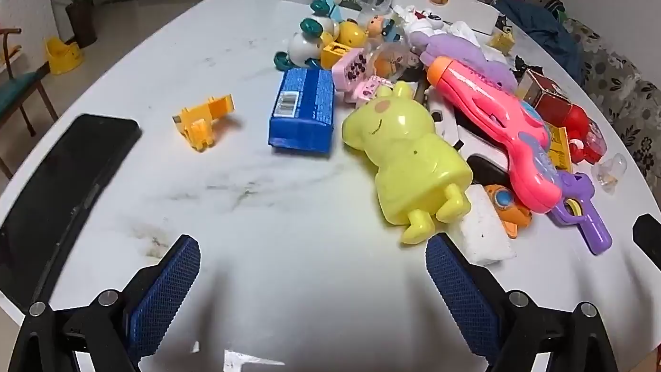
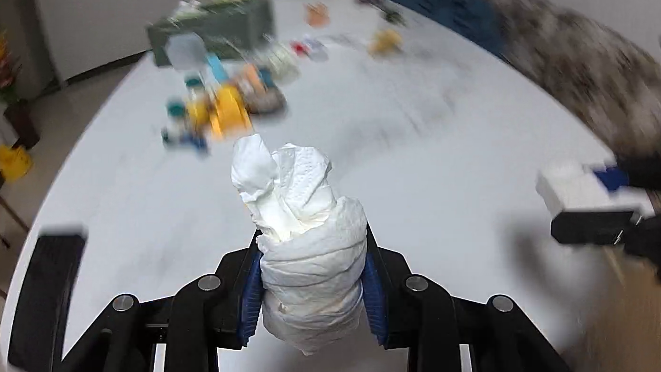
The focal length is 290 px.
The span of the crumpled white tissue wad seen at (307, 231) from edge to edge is 3.6 cm.
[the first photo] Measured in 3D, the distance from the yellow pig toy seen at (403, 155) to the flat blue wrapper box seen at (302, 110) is 7.7 cm.
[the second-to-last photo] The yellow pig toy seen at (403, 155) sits 14.4 cm from the camera.
